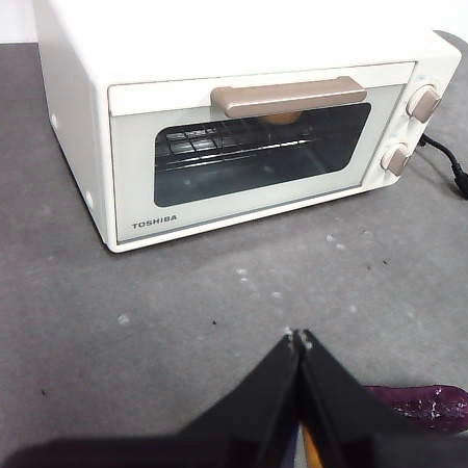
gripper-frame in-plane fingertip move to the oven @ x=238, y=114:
46 millimetres to the left; 42 millimetres up
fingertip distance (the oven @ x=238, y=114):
267 millimetres
